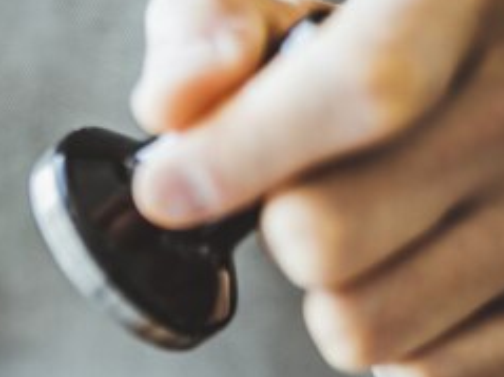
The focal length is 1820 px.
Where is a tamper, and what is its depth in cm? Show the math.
Position in the image: (136, 247)
Edges: (64, 137), (207, 335)
Size in the image = sqrt((207 - 64)**2 + (335 - 137)**2) = 244 px
Real size ~ 6.1 cm
Distance from the camera = focal length * real size / size in the image = 1820 * 6.1 / 244 = 45.5 cm
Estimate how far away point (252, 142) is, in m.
0.421
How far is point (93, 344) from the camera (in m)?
0.663
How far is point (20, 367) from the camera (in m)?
0.672
